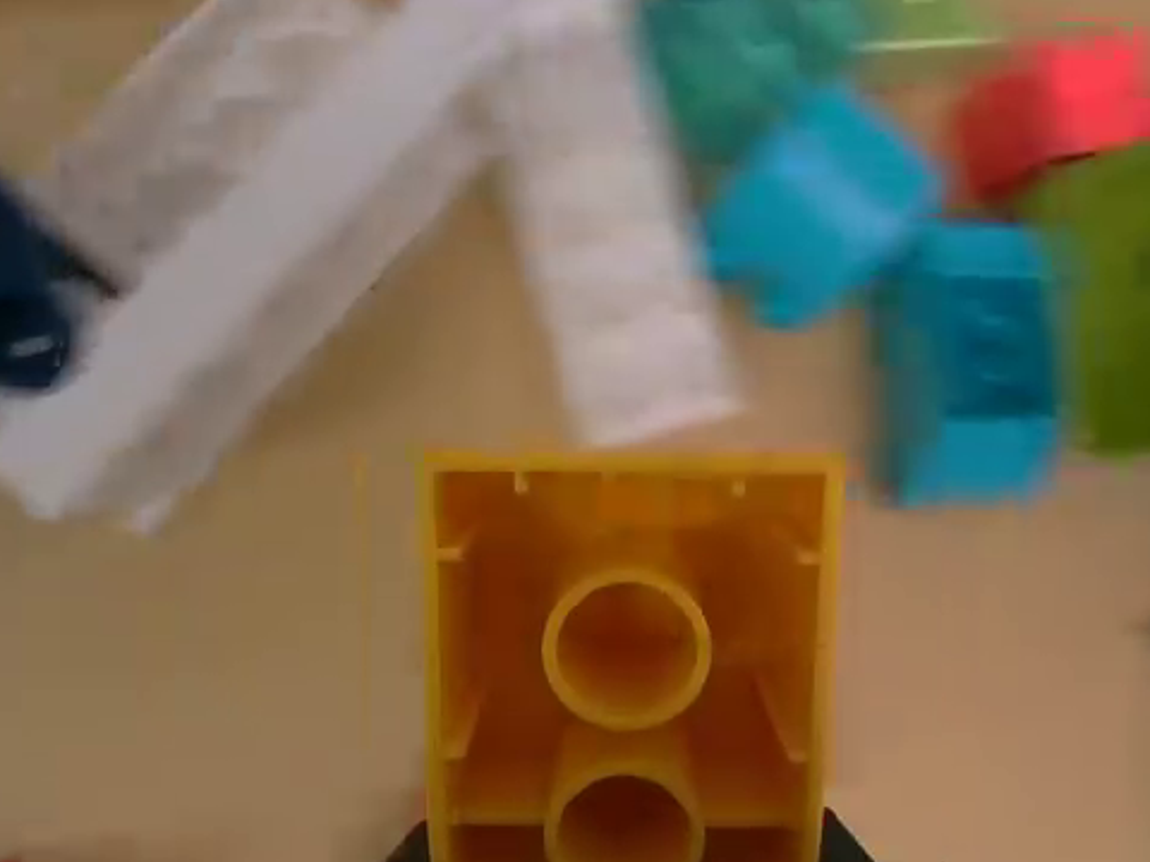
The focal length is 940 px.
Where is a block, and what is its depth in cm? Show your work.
Pixel: (631, 609)
Endpoints: (430, 774), (822, 774)
Span in pixels = 822 - 430 = 392 px
True span ≈ 3.2 cm
Distance = focal length × true span / span in pixels = 940 × 3.2 / 392 = 7.7 cm
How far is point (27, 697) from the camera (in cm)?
16.1
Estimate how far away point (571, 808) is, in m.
0.084
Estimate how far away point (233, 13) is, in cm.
15.9
